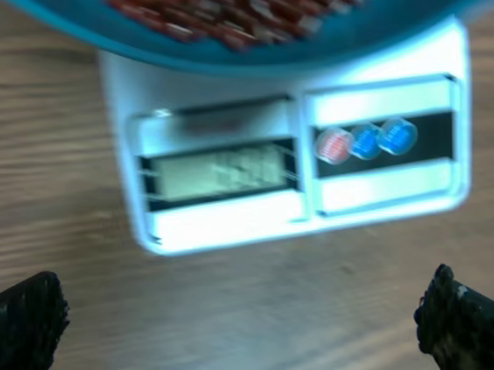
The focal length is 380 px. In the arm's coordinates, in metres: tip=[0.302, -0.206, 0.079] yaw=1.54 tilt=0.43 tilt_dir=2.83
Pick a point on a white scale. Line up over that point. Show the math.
White scale: pixel (327, 149)
Going straight down, the gripper lands at: (227, 230)
Error right in the picture ≈ 0.043 m
Error up in the picture ≈ 0.036 m
Picture right, in the arm's axes = (cos(yaw), sin(yaw)) = (cos(1.54), sin(1.54)) = (0.031, 1.000)
Picture up, in the arm's axes = (-sin(yaw), cos(yaw)) = (-1.000, 0.031)
Move = error right * picture right + error up * picture up = 0.043 * (0.031, 1.000) + 0.036 * (-1.000, 0.031) = (-0.035, 0.044) m
Goal = tip + move = (0.302, -0.206) + (-0.035, 0.044) = (0.267, -0.162) m
Distance to move = sqrt((-0.035)^2 + 0.044^2) = 0.056 m
Already lined up (within 0.02 m)? 0.056 >= 0.02, so no
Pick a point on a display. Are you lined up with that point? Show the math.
Display: pixel (244, 169)
Going straight down, the gripper lands at: (227, 230)
Error right in the picture ≈ 0.007 m
Error up in the picture ≈ 0.027 m
Picture right, in the arm's axes = (cos(yaw), sin(yaw)) = (cos(1.54), sin(1.54)) = (0.031, 1.000)
Picture up, in the arm's axes = (-sin(yaw), cos(yaw)) = (-1.000, 0.031)
Move = error right * picture right + error up * picture up = 0.007 * (0.031, 1.000) + 0.027 * (-1.000, 0.031) = (-0.027, 0.008) m
Goal = tip + move = (0.302, -0.206) + (-0.027, 0.008) = (0.275, -0.198) m
Distance to move = sqrt((-0.027)^2 + 0.008^2) = 0.028 m
Lined up (within 0.02 m)? 0.028 >= 0.02, so no
